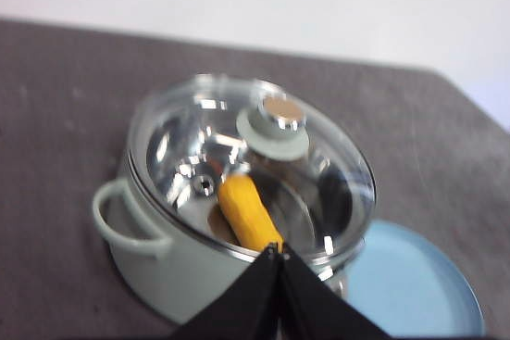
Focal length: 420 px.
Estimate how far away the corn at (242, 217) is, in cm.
43.1
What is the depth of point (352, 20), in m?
0.95
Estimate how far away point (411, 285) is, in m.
0.53
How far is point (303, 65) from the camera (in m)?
0.91
